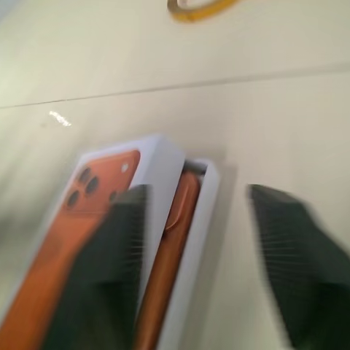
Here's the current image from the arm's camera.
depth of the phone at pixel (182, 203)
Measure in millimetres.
It's about 164 mm away.

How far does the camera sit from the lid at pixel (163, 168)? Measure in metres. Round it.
Its depth is about 0.17 m.

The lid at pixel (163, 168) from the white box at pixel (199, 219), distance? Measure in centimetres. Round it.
It comes to 4 cm.

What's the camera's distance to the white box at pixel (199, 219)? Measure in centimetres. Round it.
I'd estimate 17 cm.

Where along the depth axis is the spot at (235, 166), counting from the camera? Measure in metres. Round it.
Somewhere near 0.20 m.

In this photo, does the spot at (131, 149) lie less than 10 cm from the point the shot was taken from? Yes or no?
no

